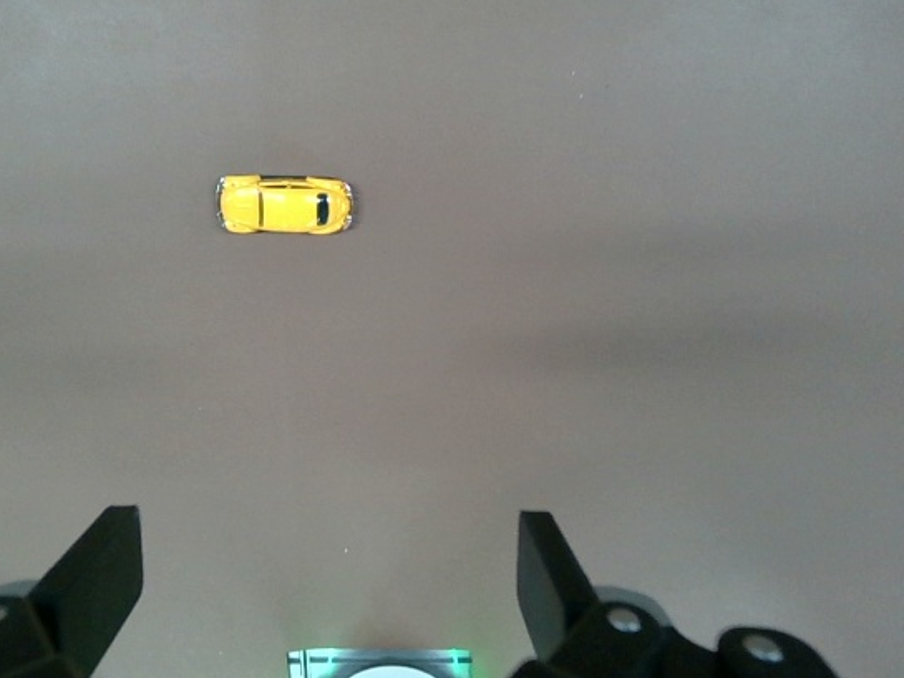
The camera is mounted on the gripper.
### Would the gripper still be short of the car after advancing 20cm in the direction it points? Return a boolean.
True

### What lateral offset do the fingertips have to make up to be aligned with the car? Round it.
8cm to the left.

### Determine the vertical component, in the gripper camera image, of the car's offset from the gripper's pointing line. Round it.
9cm up.

